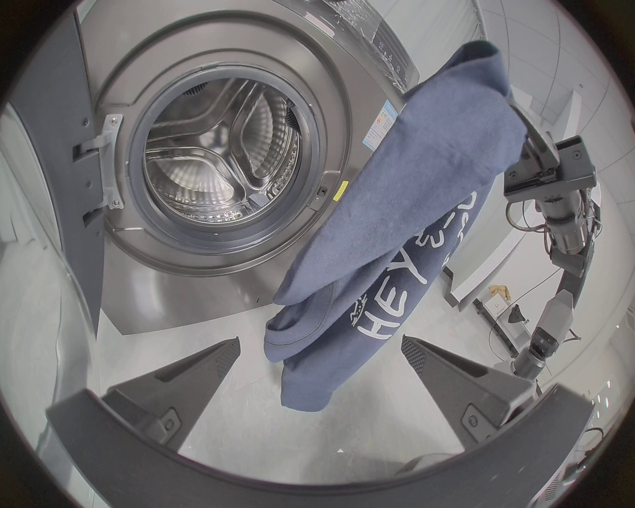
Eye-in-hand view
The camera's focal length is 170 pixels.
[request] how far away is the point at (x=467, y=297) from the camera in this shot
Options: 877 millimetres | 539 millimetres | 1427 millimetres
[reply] 1427 millimetres
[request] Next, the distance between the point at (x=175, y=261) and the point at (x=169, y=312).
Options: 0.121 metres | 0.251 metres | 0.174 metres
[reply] 0.174 metres
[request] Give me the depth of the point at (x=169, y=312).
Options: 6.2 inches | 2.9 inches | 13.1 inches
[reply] 13.1 inches
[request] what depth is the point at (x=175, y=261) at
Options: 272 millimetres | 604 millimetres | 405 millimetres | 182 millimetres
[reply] 272 millimetres
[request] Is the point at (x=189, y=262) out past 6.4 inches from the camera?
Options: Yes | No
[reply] Yes
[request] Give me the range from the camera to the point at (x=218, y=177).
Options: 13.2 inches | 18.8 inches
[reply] 18.8 inches
